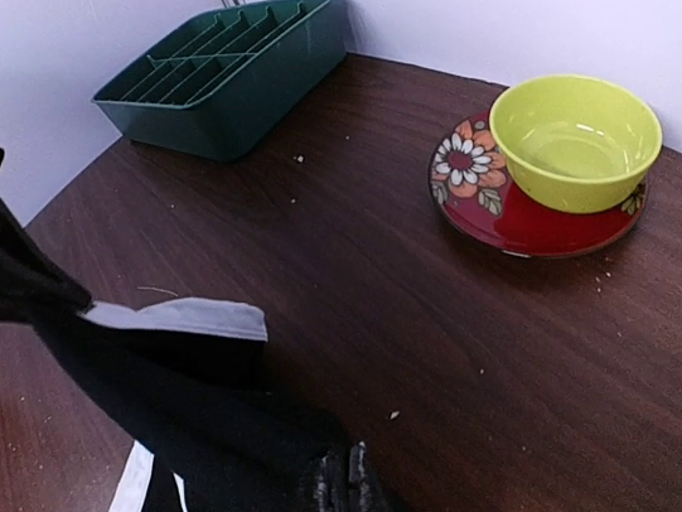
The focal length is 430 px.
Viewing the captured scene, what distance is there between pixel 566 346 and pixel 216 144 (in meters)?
0.348

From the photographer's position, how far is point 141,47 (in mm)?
588

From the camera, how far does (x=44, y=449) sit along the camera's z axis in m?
0.274

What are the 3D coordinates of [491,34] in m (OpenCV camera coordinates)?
(0.137, -0.200, 0.337)

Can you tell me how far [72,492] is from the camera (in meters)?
0.244

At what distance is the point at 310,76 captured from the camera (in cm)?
44.8

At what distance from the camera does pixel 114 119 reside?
1.682 ft

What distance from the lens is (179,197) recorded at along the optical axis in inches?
16.46

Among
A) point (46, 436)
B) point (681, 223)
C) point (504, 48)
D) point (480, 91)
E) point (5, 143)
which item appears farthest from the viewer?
point (5, 143)

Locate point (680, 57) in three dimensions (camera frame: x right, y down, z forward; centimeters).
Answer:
(24.0, -13.9, 21.3)

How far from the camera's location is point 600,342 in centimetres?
20.7

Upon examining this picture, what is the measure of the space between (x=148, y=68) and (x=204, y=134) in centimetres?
28.6

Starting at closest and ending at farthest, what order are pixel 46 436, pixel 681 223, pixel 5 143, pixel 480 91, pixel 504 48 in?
pixel 681 223
pixel 46 436
pixel 504 48
pixel 480 91
pixel 5 143

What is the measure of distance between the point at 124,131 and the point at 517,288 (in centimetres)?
54.2

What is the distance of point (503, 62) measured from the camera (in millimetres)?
349

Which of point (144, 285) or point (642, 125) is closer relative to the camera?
point (642, 125)

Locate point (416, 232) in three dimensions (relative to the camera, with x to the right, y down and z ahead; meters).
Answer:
(0.053, -0.016, 0.296)

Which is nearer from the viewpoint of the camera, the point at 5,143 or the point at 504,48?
the point at 504,48

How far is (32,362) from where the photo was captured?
343mm

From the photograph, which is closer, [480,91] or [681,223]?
[681,223]

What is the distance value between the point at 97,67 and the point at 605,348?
2.383ft

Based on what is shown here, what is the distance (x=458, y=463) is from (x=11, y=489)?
365mm

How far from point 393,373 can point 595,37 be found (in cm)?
28.9
